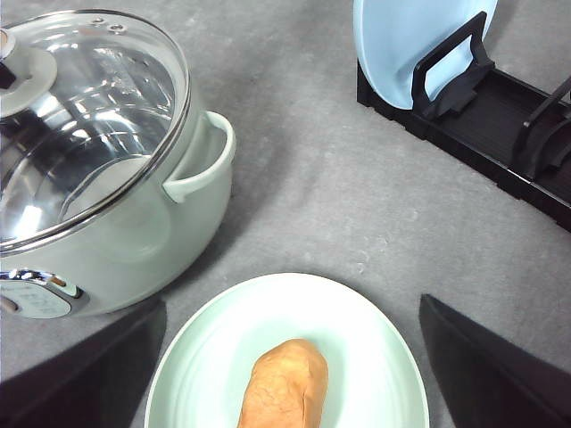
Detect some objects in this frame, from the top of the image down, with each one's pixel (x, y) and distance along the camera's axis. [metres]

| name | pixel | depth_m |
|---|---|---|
| light blue plate | [391, 37] | 0.382 |
| glass lid | [90, 101] | 0.403 |
| black dish rack | [512, 132] | 0.403 |
| light green plate | [201, 381] | 0.321 |

